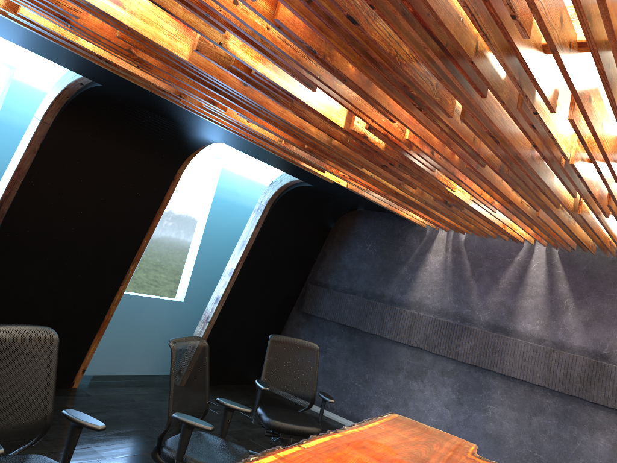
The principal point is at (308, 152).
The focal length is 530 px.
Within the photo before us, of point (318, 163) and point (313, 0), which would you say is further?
point (318, 163)

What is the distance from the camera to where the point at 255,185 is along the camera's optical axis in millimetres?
8953

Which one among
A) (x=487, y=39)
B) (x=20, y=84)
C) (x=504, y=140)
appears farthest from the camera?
(x=20, y=84)

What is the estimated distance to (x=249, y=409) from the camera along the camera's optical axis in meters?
3.99

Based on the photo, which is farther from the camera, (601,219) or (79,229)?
(79,229)

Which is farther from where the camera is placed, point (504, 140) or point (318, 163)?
point (318, 163)

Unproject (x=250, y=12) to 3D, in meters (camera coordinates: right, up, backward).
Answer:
(-0.27, 0.65, -2.46)

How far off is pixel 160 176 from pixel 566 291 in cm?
502

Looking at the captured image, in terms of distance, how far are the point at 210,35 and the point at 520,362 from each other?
574 centimetres

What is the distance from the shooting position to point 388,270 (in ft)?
25.7

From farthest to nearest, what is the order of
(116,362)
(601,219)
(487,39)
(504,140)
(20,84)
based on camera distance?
1. (116,362)
2. (20,84)
3. (601,219)
4. (504,140)
5. (487,39)

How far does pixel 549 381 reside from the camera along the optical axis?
6.17 metres

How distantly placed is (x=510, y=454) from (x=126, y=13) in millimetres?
6381

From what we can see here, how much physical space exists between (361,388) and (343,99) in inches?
223

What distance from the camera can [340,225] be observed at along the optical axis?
8.57 meters

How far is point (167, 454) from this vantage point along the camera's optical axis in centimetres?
347

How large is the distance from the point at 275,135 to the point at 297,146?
0.22m

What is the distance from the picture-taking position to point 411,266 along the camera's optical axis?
7.64 meters

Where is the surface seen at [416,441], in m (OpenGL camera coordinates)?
(0.87, -2.33, -4.26)

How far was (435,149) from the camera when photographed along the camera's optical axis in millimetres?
3627

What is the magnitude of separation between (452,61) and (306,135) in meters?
1.99

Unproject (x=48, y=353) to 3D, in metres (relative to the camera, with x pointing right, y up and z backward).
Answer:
(-1.51, -1.17, -3.07)

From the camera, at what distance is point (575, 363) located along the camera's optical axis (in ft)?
20.0
